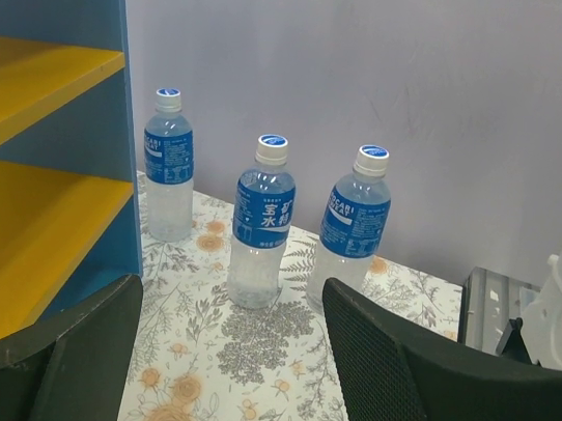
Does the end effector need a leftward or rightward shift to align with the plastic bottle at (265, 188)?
right

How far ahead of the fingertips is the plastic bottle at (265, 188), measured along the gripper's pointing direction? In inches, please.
8.5 inches

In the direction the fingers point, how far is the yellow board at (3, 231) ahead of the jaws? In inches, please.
5.8 inches

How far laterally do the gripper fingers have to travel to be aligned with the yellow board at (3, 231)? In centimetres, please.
left by 20.1 centimetres

